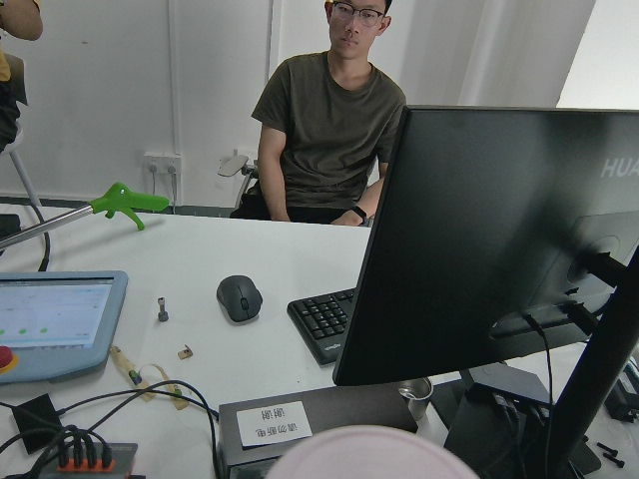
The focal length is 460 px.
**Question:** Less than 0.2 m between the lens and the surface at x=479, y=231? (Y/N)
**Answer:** N

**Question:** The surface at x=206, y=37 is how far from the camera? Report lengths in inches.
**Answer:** It's 77.8 in away.

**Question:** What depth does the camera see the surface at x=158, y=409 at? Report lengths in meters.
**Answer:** Its depth is about 0.610 m.

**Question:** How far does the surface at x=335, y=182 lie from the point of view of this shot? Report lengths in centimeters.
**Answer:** Around 150.1 cm.

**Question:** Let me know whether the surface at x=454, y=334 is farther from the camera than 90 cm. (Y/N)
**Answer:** N

